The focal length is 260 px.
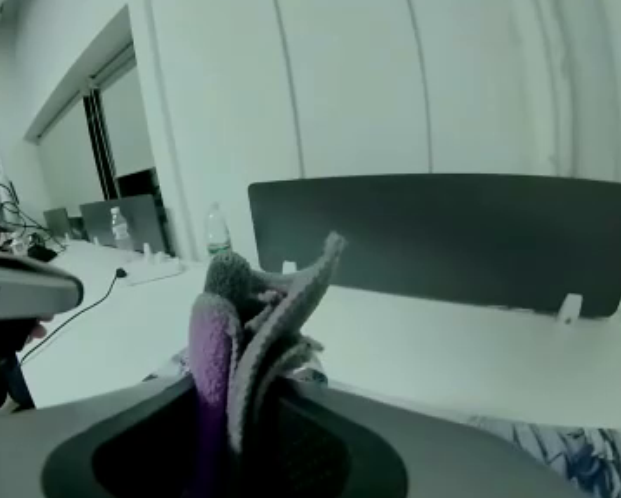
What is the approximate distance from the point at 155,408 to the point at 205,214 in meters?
0.861

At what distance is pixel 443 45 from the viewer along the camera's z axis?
0.461m

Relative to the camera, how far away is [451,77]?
0.481 m

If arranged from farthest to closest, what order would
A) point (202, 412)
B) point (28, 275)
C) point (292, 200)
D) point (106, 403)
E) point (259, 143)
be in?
point (259, 143) > point (292, 200) > point (28, 275) > point (202, 412) > point (106, 403)

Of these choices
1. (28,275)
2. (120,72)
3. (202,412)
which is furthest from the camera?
(120,72)

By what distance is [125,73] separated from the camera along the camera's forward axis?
966 millimetres

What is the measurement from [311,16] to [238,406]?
74.1cm

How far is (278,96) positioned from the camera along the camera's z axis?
2.026 ft

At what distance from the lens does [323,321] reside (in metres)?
0.511

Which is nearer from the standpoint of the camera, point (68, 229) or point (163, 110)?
point (163, 110)

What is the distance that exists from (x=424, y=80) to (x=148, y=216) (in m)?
0.924

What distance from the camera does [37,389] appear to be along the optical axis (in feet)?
0.891

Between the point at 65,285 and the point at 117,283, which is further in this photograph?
the point at 117,283

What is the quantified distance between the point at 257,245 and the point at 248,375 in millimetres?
598

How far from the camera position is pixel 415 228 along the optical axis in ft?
1.648

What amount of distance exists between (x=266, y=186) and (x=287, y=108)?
22.1 centimetres

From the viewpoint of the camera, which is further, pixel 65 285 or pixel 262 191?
pixel 262 191

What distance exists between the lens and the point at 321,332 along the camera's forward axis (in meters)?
0.482

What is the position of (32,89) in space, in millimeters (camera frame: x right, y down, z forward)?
(-2006, -1279, 1064)

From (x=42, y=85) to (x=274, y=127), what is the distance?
187.2 centimetres

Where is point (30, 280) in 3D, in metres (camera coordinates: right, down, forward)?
(-0.183, 0.023, 0.110)

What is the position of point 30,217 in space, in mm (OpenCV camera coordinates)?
(-2640, -315, 1582)

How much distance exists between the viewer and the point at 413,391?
349mm
